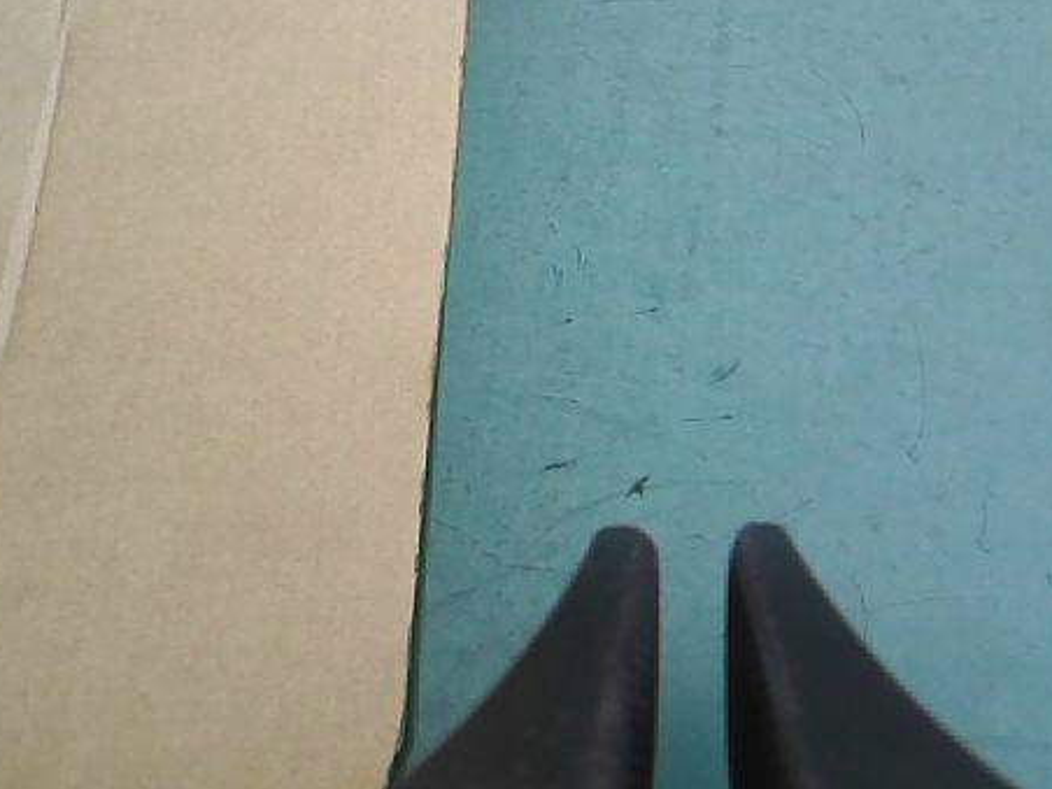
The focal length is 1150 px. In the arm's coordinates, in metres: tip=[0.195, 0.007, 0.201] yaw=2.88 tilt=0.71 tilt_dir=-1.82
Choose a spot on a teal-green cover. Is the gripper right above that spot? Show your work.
Teal-green cover: at (939, 173)
Going straight down, the gripper lands at: (673, 666)
Offset right in the picture ≈ 0.063 m
Offset up in the picture ≈ 0.116 m
Picture right, in the arm's axes = (cos(yaw), sin(yaw)) = (cos(2.88), sin(2.88)) = (-0.966, 0.259)
Picture up, in the arm's axes = (-sin(yaw), cos(yaw)) = (-0.259, -0.966)
Move = offset right × picture right + offset up × picture up = 0.063 × (-0.966, 0.259) + 0.116 × (-0.259, -0.966) = (-0.091, -0.096) m
Goal = tip + move = (0.195, 0.007) + (-0.091, -0.096) = (0.104, -0.089) m
Length of the move = √((-0.091)² + (-0.096)²) = 0.132 m
Lined up (within 0.02 m)? 0.132 ≥ 0.02, so no
